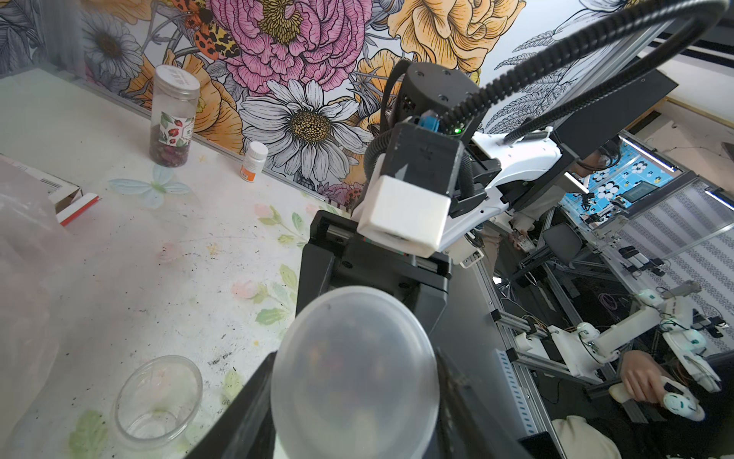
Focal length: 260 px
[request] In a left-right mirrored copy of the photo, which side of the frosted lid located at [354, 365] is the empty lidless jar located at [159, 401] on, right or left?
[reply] right
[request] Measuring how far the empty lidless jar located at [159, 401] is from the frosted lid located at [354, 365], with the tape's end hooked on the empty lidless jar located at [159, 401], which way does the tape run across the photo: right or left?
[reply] right
